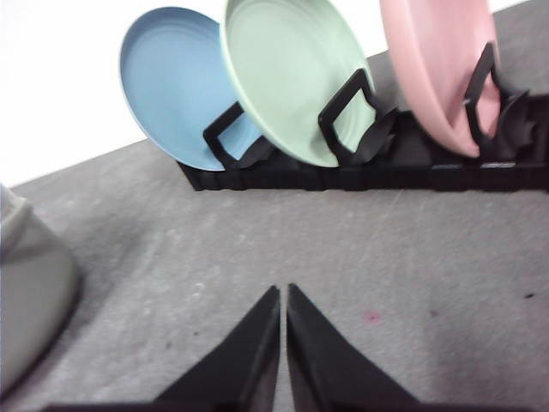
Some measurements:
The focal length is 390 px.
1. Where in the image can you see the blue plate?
[167, 81]
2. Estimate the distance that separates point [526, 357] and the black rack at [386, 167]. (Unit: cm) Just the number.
18.2
